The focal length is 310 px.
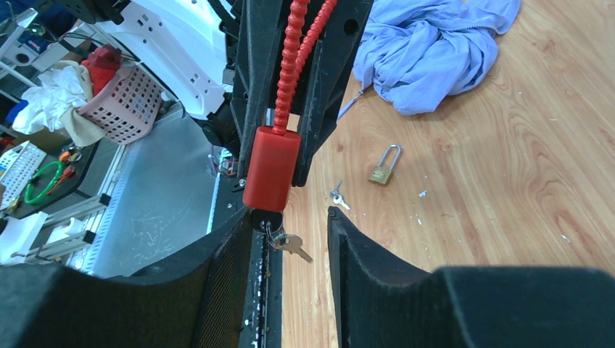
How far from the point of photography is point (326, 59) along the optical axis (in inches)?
5.82

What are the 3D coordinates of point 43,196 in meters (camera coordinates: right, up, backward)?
(-0.965, -0.089, -1.139)

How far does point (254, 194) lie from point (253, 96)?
1.85 inches

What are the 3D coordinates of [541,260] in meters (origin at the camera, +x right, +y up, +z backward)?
(0.253, -0.095, -0.330)

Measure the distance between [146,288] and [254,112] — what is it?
0.344 ft

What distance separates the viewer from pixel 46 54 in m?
0.774

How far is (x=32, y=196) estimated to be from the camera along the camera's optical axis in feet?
3.864

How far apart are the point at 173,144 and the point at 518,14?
0.815 m

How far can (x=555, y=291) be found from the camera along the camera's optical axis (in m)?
0.033

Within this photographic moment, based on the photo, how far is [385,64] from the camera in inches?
20.87

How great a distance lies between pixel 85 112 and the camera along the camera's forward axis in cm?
82.2

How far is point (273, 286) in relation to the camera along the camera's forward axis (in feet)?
1.571

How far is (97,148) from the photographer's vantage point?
1.163m

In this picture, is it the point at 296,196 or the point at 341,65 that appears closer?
the point at 341,65

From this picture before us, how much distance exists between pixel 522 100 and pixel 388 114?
0.195m

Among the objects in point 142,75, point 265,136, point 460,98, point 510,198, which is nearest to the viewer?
point 265,136

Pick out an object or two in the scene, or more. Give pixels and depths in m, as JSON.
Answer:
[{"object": "blue cloth", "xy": [435, 43], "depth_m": 0.520}, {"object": "brass padlock", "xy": [380, 168], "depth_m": 0.481}, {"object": "spare key", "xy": [291, 245], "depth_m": 0.145}, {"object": "lock", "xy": [272, 167], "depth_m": 0.122}]

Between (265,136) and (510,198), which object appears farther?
(510,198)
